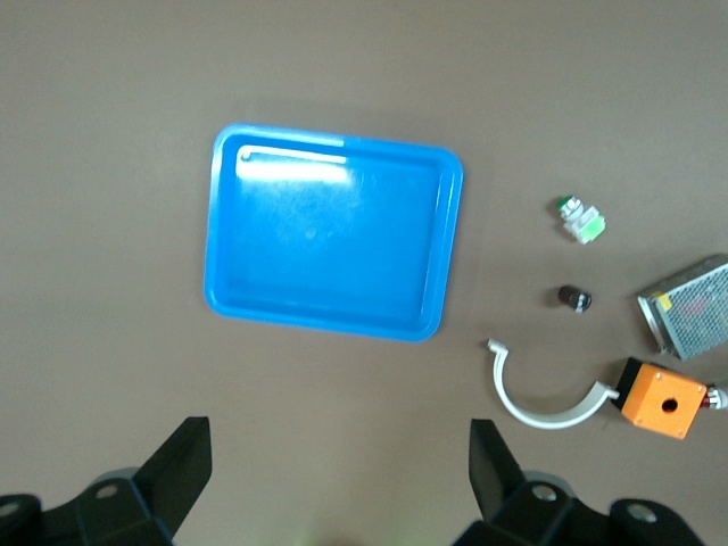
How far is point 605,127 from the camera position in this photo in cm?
58.6

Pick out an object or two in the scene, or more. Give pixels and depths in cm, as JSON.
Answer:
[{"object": "blue tray", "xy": [329, 234], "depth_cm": 62.2}]

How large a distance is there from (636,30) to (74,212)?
2.641ft

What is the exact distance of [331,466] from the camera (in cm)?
68.1

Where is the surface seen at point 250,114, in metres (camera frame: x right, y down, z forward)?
(-0.160, -0.224, 0.601)

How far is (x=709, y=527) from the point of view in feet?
2.211

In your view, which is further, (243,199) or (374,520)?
(374,520)

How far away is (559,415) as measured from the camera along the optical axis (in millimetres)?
649

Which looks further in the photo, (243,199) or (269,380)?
(269,380)

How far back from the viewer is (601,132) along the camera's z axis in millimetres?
588

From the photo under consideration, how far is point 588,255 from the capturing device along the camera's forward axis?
0.616 m

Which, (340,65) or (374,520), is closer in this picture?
(340,65)

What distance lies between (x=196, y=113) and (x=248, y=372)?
37.7cm

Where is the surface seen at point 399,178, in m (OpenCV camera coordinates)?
(0.044, -0.137, 0.606)

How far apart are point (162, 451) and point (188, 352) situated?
577mm

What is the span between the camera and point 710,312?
1.910 ft

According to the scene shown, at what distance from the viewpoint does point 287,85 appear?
593mm

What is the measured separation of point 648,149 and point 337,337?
500 mm
